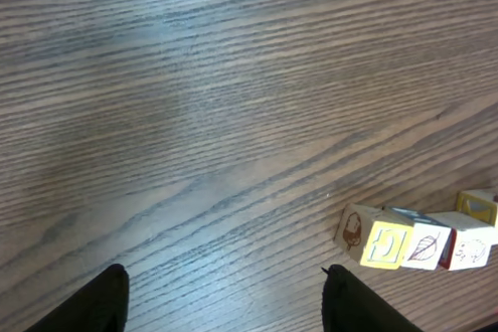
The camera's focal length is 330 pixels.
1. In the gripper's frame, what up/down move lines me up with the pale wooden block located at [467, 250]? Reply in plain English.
In the gripper's own frame, the vertical correction needed to align with the pale wooden block located at [467, 250] is 72 millimeters down.
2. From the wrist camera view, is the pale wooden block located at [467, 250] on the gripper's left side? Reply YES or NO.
NO
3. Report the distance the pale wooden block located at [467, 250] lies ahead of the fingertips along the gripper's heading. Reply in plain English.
To be level with the pale wooden block located at [467, 250], the gripper must still advance 98 millimeters.
